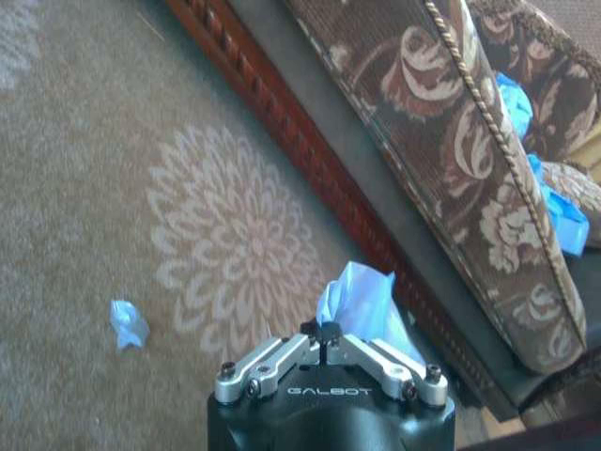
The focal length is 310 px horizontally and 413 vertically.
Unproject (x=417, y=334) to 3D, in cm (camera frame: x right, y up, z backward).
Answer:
(37.4, -26.4, -101.7)

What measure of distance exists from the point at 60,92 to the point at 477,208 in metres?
0.737

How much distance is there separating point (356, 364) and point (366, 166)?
22.54 inches

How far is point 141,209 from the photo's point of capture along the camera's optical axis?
0.445 metres

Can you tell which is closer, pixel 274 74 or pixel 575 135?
pixel 274 74

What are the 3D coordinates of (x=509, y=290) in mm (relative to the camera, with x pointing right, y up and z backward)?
(503, -115, -748)

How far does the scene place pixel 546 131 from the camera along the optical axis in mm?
1241

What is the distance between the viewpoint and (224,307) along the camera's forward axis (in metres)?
0.498

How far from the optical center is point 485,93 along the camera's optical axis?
549 mm

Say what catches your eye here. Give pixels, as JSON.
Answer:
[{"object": "bag", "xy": [362, 296]}]

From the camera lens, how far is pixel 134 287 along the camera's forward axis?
39.7cm

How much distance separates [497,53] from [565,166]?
446mm

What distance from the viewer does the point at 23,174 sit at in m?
0.347

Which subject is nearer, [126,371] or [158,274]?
[126,371]

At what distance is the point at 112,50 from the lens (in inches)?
20.07

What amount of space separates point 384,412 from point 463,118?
0.548 m

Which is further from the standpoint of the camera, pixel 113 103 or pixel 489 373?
pixel 489 373

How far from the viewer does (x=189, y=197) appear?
0.523 metres
